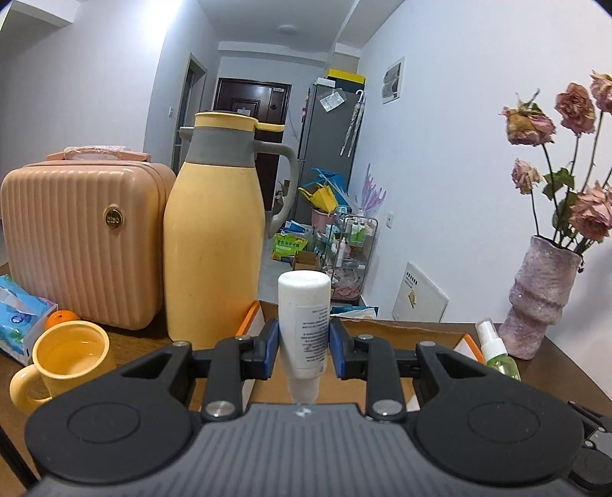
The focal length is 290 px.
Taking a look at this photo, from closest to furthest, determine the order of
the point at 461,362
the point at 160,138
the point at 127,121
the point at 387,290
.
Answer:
the point at 461,362
the point at 387,290
the point at 127,121
the point at 160,138

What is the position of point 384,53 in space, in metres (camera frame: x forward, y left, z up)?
(2.089, -0.736, 1.868)

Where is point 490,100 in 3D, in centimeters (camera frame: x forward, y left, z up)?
(85.5, -75.3, 62.8)

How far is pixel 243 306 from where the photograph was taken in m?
0.38

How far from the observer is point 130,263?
1.049 ft

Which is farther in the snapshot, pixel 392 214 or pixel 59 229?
pixel 392 214

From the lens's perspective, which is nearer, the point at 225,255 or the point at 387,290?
the point at 225,255

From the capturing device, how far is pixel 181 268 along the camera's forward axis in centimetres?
33.6

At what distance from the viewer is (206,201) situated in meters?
0.32

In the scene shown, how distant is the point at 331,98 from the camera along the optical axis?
2617 mm

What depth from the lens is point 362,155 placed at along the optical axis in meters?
2.59

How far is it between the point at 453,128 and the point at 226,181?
1265 mm

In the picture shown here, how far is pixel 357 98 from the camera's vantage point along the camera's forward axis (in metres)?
2.64

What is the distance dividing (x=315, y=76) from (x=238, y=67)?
4.193 ft

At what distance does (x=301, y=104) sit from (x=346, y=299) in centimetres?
342.5

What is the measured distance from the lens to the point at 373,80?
7.782 ft

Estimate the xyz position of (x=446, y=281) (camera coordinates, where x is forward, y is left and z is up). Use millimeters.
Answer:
(1140, -619, -113)

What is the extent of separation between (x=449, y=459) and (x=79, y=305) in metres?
0.47

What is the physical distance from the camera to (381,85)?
2132 mm

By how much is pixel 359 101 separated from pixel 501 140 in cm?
216.8

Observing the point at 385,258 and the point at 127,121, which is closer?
the point at 385,258

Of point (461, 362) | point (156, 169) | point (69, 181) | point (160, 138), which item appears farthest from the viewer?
point (160, 138)

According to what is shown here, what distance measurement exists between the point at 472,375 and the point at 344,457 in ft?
0.19
